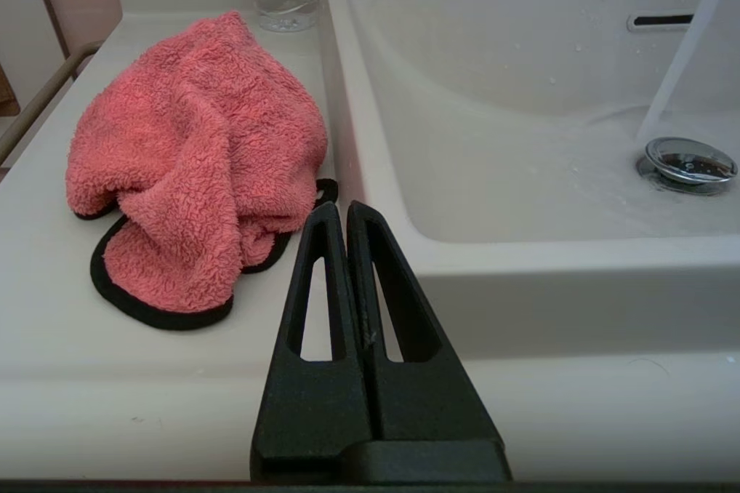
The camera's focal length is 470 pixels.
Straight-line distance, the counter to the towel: 11.9 centimeters.
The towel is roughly 14.3 centimeters across.
